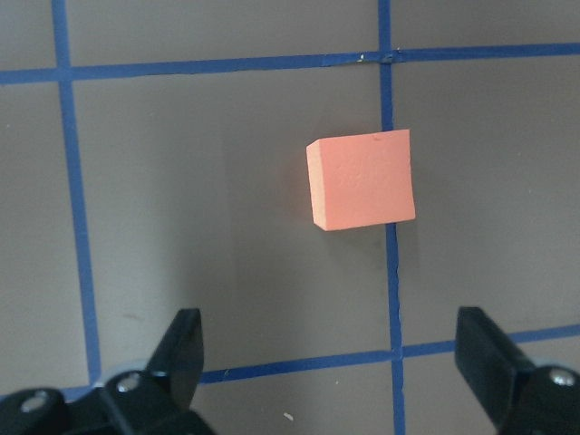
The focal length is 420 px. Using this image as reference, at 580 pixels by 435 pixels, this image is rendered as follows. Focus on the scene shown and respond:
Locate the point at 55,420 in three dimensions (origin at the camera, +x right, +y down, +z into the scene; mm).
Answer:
(-53, 45, 92)

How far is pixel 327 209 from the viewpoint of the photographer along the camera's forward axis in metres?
0.275

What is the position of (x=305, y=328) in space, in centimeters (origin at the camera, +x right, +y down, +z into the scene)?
(0.7, 9.1, 34.3)

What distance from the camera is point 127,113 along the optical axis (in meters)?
0.317

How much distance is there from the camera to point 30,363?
0.324m

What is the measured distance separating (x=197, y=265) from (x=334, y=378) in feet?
0.478

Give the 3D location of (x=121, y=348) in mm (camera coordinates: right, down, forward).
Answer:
(-137, 103, 330)

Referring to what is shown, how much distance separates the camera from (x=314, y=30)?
0.326m

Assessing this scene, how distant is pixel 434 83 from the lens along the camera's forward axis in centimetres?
33.8

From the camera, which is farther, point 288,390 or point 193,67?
point 288,390

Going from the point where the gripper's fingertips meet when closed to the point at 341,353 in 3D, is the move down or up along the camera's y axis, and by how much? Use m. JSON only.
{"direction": "down", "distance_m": 0.074}

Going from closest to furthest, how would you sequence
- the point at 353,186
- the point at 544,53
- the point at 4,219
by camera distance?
the point at 353,186 < the point at 4,219 < the point at 544,53

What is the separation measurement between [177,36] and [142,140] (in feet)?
0.266

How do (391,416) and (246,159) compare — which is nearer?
(246,159)

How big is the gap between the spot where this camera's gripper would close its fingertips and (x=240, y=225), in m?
0.184

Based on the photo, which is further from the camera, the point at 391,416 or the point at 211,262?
the point at 391,416

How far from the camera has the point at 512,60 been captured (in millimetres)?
343

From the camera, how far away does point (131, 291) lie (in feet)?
1.074

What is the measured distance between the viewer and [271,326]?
0.340m

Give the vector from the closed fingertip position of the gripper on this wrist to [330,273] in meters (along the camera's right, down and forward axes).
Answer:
(0.015, 0.007, 0.183)

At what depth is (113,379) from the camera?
100 millimetres

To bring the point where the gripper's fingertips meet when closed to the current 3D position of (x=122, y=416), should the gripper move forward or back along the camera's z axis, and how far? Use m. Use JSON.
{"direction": "back", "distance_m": 0.072}

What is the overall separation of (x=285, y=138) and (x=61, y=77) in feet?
0.559

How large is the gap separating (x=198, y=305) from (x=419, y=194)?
19.7cm

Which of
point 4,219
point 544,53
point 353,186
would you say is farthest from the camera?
point 544,53

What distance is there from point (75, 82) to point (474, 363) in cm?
31.8

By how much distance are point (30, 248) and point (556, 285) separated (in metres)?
0.427
